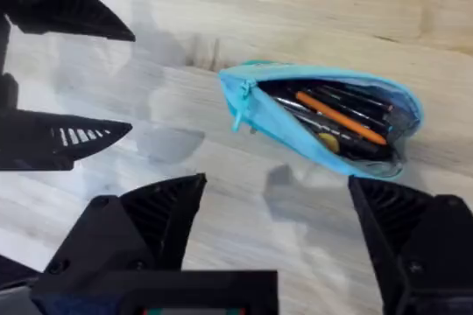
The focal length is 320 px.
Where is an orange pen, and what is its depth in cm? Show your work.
Position in the image: (342, 118)
Edge pixels: (296, 94), (383, 142)
Apparent span = √((383 - 296)² + (142 - 94)²) = 99 px
Physical span ≈ 11.1 cm
Distance from the camera = focal length · physical span / apparent span = 320 · 11.1 / 99 = 35.9 cm
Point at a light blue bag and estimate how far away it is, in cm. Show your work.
Position in the image: (278, 122)
Edge pixels: (226, 99), (412, 134)
Apparent span = √((412 - 226)² + (134 - 99)²) = 189 px
Physical span ≈ 21.9 cm
Distance from the camera = focal length · physical span / apparent span = 320 · 21.9 / 189 = 37.1 cm
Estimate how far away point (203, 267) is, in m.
0.437
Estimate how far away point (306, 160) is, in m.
0.408
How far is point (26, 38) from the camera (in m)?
0.501
